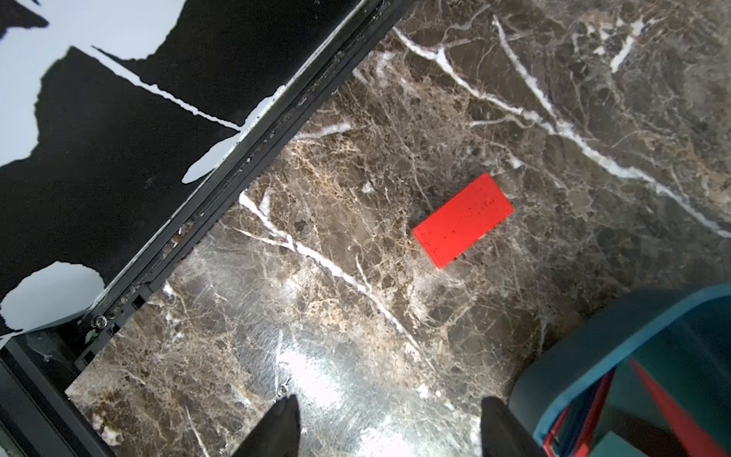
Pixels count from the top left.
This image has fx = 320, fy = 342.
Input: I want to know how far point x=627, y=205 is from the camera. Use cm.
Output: About 21.2 cm.
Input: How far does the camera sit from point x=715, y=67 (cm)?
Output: About 20.9 cm.
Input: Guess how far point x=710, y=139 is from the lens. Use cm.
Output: About 20.7 cm.
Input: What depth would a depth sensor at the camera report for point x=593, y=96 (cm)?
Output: About 21.8 cm.
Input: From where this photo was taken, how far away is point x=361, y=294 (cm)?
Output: About 23.1 cm.
